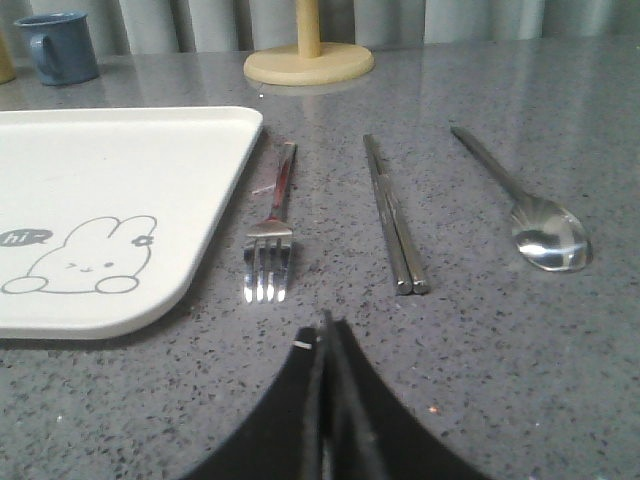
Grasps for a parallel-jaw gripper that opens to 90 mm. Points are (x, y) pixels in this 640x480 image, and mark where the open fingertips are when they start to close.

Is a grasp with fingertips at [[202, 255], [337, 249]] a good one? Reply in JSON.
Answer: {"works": false, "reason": "blocked"}

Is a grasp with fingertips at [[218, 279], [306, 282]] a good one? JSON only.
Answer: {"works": false, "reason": "misses"}

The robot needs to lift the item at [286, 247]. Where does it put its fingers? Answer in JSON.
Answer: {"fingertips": [[225, 254], [315, 253]]}

